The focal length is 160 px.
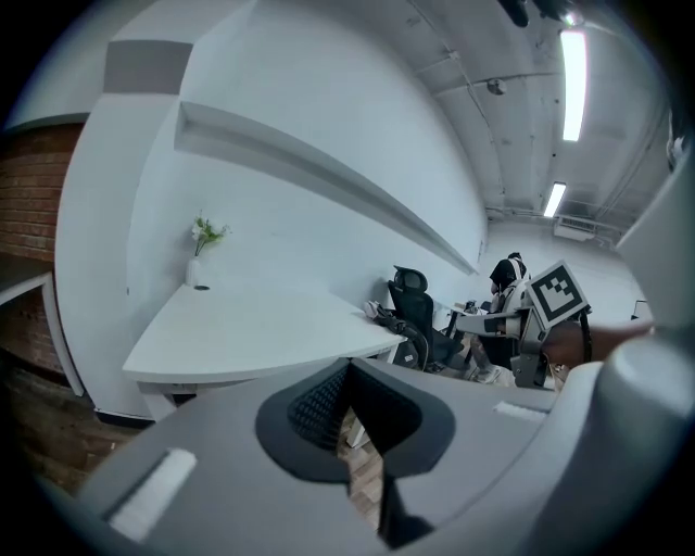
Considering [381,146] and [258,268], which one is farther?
[381,146]

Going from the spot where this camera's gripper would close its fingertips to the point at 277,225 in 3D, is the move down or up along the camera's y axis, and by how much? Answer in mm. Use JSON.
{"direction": "up", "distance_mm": 317}

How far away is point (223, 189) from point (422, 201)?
55.27 inches

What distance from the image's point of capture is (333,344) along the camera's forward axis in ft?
1.442

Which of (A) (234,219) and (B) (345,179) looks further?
(B) (345,179)

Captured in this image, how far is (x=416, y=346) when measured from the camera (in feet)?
3.410

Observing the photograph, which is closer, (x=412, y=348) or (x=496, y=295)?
(x=412, y=348)

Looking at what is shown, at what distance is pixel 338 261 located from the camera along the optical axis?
1.051 m

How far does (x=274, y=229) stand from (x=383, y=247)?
0.839 metres

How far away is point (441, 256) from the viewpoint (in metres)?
2.045

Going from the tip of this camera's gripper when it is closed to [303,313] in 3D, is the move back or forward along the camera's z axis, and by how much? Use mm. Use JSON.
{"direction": "forward", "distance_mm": 499}

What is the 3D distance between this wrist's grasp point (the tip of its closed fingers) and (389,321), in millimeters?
562

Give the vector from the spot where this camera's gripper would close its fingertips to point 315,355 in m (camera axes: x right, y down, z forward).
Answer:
(-0.085, 0.136, 0.259)

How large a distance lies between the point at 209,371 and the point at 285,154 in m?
0.930

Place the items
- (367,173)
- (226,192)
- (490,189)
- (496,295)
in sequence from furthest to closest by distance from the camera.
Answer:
1. (490,189)
2. (496,295)
3. (367,173)
4. (226,192)

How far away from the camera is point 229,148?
0.534 meters

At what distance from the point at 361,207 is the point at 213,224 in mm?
866

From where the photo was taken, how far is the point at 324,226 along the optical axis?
93.3cm

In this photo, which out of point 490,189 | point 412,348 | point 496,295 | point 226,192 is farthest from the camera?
point 490,189

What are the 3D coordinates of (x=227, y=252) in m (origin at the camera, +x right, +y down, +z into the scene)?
(-0.555, -0.115, 0.656)

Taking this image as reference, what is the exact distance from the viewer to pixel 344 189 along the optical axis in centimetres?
95.3

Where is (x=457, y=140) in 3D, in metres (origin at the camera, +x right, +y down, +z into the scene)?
(1.565, -1.948, 1.662)

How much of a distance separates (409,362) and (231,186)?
4.537ft

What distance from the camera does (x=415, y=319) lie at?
3.764ft

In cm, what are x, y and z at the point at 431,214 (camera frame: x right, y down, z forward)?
(78.7, -58.9, 138.4)

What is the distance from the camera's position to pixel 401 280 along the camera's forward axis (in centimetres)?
116.8

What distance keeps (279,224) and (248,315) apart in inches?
19.72
